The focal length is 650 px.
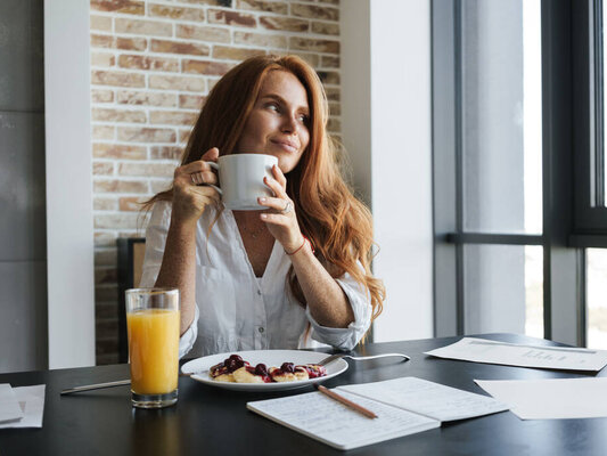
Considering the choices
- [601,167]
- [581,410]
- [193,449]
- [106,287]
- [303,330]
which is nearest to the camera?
[193,449]

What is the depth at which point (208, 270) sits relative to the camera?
157cm

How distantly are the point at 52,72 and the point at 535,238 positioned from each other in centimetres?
193

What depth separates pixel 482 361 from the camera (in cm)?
116

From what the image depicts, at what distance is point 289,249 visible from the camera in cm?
138

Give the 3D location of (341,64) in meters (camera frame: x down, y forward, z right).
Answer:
(-0.79, 3.15, 0.18)

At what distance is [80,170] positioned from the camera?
2505 millimetres

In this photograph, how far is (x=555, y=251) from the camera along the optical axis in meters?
2.30

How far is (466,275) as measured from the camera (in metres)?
2.92

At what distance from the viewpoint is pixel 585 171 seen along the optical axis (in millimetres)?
2208

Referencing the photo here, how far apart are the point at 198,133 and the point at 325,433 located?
117cm

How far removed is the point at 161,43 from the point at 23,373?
78.3 inches

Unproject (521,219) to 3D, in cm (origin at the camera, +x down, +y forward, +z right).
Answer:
(-3, 256, 86)

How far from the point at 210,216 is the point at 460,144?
1.65 metres

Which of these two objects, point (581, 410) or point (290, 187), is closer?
point (581, 410)

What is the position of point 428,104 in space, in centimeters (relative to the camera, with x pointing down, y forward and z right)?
(-56, 296, 57)

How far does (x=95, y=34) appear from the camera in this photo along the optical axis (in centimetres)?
272

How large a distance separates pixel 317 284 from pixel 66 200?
1449 millimetres

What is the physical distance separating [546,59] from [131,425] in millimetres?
2014

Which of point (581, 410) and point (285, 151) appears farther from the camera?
point (285, 151)

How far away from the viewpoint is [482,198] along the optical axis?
9.24 ft

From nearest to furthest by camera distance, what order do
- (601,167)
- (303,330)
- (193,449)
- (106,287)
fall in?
(193,449) → (303,330) → (601,167) → (106,287)

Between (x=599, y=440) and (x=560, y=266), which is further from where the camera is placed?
(x=560, y=266)
